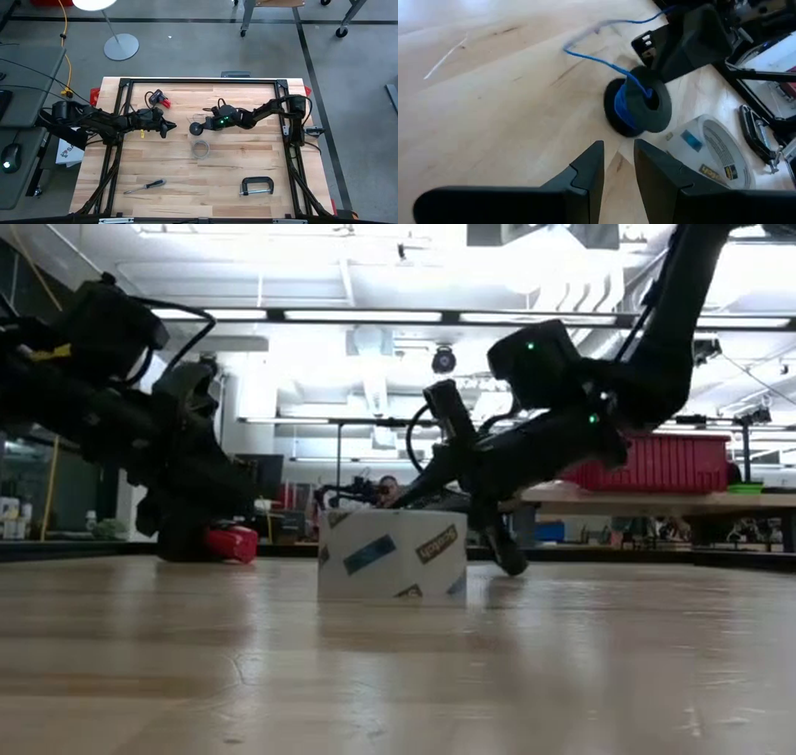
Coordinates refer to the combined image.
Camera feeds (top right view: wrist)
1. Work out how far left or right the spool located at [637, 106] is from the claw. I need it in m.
0.027 m to the right
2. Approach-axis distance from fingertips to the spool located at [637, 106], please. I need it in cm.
8.8 cm
